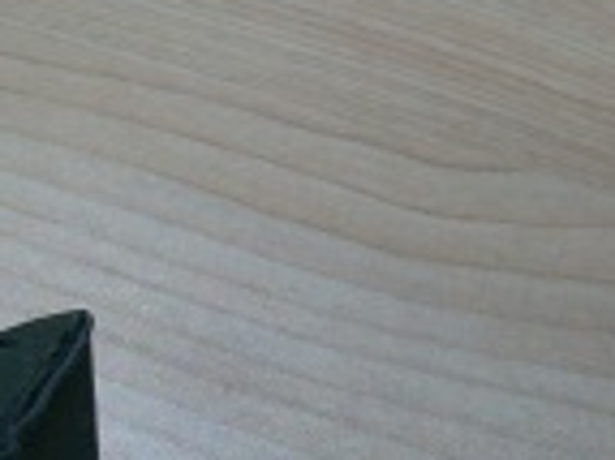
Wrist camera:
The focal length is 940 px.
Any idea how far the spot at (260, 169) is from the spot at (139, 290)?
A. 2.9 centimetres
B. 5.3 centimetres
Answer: A
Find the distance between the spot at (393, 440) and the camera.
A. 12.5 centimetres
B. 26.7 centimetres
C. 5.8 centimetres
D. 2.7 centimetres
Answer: A
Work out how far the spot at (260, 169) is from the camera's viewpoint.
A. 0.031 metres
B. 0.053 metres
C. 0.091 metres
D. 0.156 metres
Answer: D
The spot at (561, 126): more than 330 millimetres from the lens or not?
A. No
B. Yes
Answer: A
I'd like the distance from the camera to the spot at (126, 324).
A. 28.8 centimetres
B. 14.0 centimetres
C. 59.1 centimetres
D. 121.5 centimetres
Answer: B
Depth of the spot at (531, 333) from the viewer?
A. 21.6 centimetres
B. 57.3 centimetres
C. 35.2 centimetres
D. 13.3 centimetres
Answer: D
